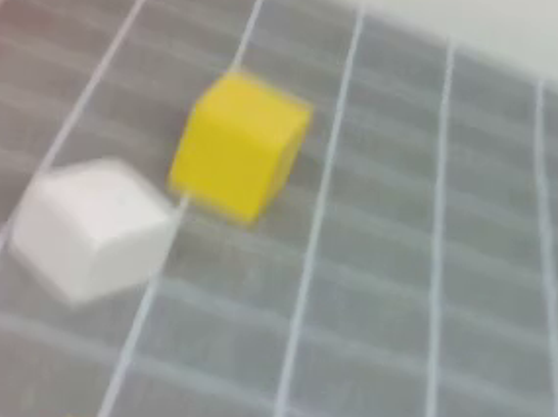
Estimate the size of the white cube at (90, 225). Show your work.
Physical span ~ 4.7 cm
Endpoints: (40, 175), (146, 281)
Span in the image = sqrt((146 - 40)**2 + (281 - 175)**2) = 150 px
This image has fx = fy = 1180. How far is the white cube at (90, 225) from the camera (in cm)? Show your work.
Distance from the camera = focal length * physical span / span in the image = 1180 * 4.7 / 150 = 37.0 cm
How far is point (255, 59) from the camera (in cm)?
53.7
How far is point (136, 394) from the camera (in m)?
0.35
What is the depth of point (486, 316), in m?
0.45
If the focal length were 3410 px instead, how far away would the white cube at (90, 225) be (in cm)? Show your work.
Distance from the camera = focal length * physical span / span in the image = 3410 * 4.7 / 150 = 106.8 cm
